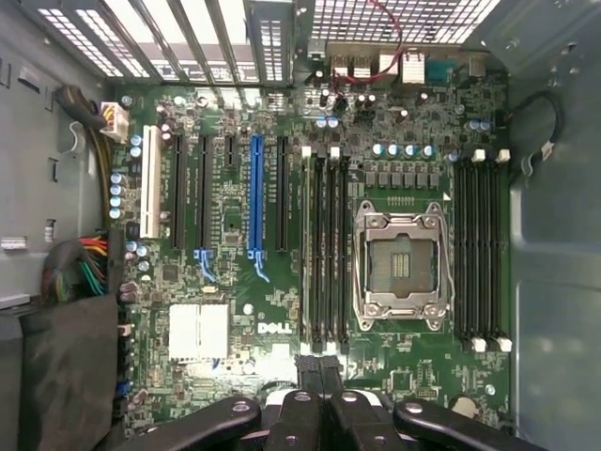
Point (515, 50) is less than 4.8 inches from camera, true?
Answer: nope
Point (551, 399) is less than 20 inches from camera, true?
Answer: yep
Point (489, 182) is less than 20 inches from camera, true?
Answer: yep
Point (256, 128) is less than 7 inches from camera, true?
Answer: nope
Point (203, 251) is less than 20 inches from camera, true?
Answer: yep
